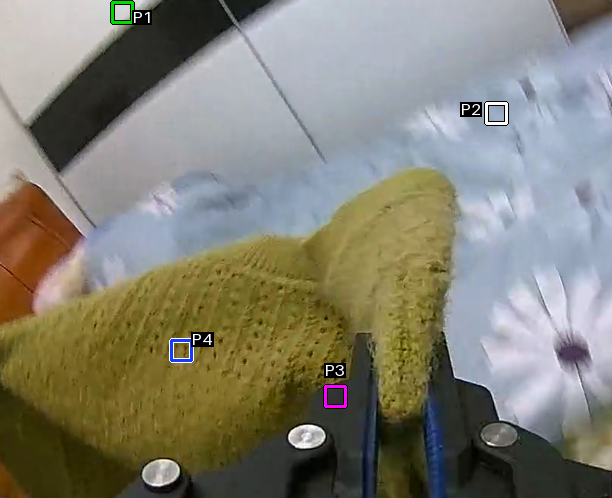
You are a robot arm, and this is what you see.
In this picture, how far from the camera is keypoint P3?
approximately 99 mm
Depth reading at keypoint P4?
approximately 149 mm
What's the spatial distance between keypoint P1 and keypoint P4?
approximately 1764 mm
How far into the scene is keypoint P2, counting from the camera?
approximately 1003 mm
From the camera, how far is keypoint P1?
approximately 1506 mm
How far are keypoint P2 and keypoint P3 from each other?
approximately 1064 mm
